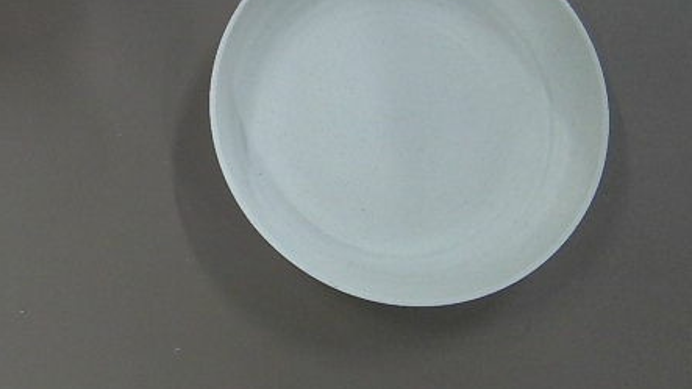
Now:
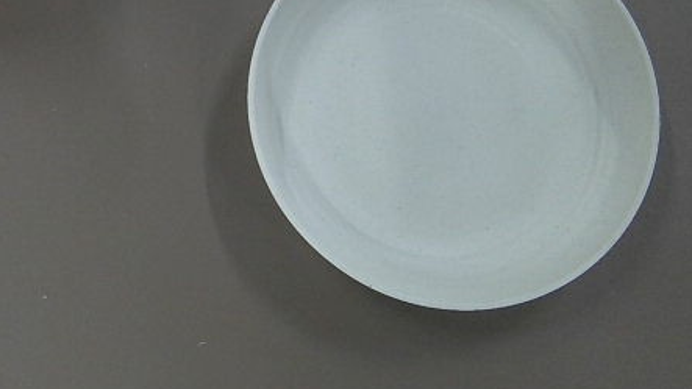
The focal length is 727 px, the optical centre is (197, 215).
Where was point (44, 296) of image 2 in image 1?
[22, 311]
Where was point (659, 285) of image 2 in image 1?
[617, 273]
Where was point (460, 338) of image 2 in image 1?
[426, 333]
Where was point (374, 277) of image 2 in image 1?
[339, 278]
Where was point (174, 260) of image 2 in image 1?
[146, 270]
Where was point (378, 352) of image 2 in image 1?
[348, 351]
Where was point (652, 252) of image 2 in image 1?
[608, 242]
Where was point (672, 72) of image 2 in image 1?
[621, 67]
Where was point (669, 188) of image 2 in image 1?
[623, 179]
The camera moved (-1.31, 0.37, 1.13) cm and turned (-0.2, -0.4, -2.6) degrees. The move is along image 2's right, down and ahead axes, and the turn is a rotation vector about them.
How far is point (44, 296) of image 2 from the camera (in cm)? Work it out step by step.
In image 1: (22, 311)
Lens distortion: small
Corrected for the turn = (22, 311) rotated by (0.2, 0.4, 2.6) degrees = (23, 300)
Shift in x = 23 − 44 = -21 px
Pixels from centre = 23 − 197 = -174 px
Depth = (focal length × move right − pixels from centre × move ahead) ÷ shift = (727 × (-1.31) − (-174) × 1.13) ÷ (-21) = (-952.37 − (-196.62)) ÷ (-21) = -755.75 ÷ (-21) = 36.0 cm
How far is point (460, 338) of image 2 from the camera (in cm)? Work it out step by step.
In image 1: (426, 333)
Lens distortion: small
Corrected for the turn = (426, 333) rotated by (0.2, 0.4, 2.6) degrees = (426, 341)
Shift in x = 426 − 460 = -34 px
Pixels from centre = 426 − 197 = 229 px
Depth = (focal length × move right − pixels from centre × move ahead) ÷ shift = (727 × (-1.31) − 229 × 1.13) ÷ (-34) = (-952.37 − 258.77) ÷ (-34) = -1211.14 ÷ (-34) = 35.6 cm
